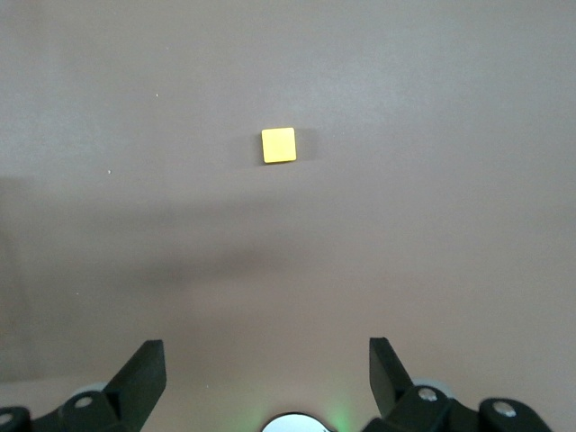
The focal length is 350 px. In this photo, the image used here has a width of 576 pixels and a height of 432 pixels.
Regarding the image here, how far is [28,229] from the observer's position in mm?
614

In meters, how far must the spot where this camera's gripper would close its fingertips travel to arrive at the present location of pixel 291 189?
0.447

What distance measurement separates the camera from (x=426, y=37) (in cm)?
54.4

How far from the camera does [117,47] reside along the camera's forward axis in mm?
550

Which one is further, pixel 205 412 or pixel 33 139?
pixel 205 412

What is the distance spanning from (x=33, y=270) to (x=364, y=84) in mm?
671

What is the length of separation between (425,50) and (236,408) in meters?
0.735

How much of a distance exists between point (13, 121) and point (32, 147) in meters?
0.049

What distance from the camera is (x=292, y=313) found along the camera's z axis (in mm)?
647

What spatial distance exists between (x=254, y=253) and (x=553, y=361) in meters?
0.611

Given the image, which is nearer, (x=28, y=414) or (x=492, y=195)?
(x=28, y=414)

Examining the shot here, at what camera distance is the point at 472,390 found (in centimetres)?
67.8

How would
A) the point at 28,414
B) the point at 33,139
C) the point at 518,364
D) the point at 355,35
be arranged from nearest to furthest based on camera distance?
the point at 28,414
the point at 355,35
the point at 33,139
the point at 518,364

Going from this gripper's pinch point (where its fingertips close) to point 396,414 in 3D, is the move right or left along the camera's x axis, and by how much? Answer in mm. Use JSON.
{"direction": "right", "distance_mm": 41}

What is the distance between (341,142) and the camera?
580 millimetres

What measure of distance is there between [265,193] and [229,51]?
23.3 cm

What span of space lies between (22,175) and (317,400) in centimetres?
68.2

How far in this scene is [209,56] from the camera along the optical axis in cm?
55.2

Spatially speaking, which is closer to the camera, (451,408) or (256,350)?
(451,408)

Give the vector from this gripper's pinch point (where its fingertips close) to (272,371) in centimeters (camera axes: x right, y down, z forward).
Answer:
(-2.4, 23.8, 50.9)

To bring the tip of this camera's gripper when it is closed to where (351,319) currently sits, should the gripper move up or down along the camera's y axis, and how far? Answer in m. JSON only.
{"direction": "down", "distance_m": 0.130}

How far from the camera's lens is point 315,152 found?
0.584 m

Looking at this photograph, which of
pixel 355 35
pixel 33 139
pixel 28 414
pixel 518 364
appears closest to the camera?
pixel 28 414

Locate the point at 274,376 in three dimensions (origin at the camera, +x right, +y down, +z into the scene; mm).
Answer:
(-32, 310, 675)

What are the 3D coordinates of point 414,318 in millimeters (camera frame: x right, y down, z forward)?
(231, 188, 646)

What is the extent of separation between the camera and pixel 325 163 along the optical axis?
23.13 inches

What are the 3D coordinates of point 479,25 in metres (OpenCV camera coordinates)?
(0.296, -0.300, 0.540)
